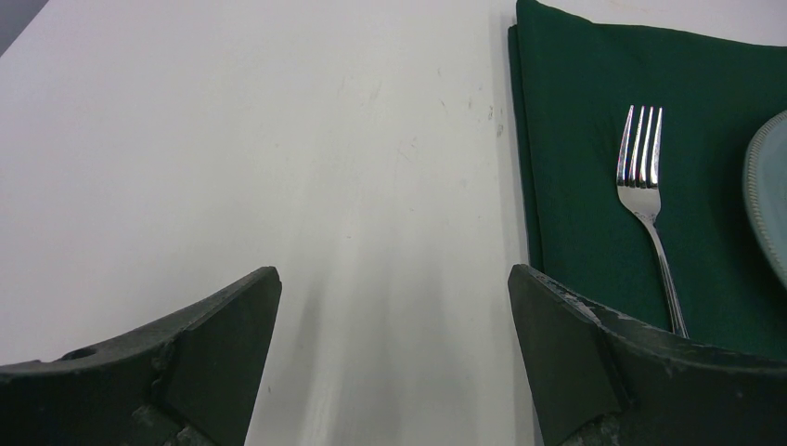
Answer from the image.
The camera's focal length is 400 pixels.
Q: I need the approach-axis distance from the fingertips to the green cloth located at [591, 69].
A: 18.7cm.
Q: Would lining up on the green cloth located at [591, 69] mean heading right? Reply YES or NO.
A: YES.
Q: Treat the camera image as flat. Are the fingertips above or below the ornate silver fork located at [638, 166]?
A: Below.
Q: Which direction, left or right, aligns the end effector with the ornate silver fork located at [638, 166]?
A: Right.
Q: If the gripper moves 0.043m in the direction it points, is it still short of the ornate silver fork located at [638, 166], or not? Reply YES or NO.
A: YES.
